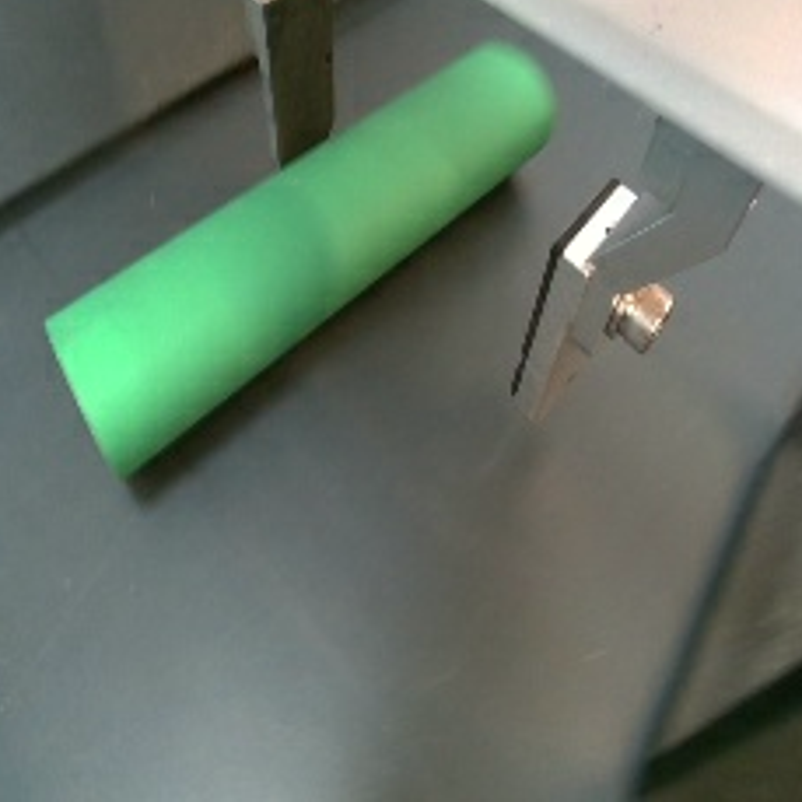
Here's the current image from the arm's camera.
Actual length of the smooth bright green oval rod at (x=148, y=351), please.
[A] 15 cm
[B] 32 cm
[A]
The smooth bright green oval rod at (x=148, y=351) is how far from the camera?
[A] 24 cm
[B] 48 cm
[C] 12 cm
[C]
